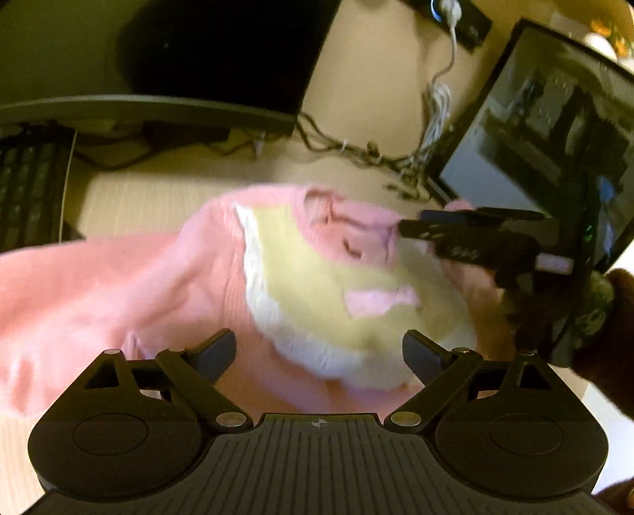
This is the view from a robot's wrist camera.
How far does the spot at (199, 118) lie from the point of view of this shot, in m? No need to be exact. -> 0.18 m
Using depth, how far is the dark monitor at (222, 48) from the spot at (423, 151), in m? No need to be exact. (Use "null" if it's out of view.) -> 0.47 m
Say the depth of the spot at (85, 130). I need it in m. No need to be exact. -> 0.22 m
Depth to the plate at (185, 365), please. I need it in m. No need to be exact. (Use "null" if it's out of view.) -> null
